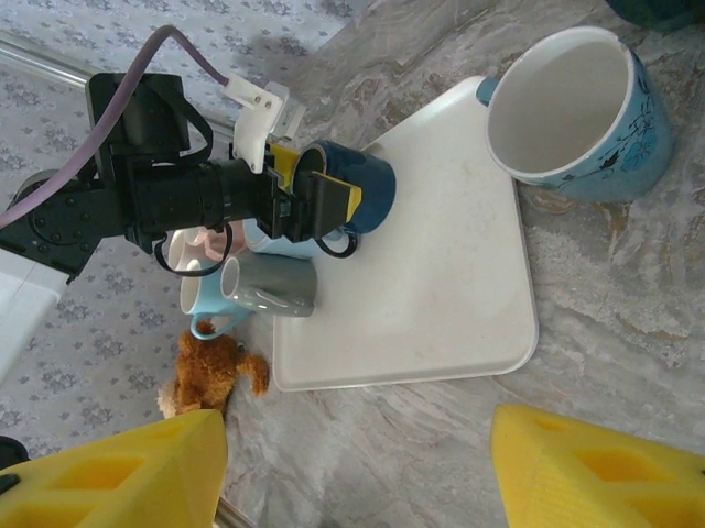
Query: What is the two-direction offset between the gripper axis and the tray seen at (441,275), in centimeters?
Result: 8.1 to the right; 10.7 down
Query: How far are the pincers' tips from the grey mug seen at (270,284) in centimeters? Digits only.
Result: 43.6
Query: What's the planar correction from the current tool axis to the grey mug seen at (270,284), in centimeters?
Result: 10.0 to the left; 17.0 down
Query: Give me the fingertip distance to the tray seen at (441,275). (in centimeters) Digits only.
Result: 31.6
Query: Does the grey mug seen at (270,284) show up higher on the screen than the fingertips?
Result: yes
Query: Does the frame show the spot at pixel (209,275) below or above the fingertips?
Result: above
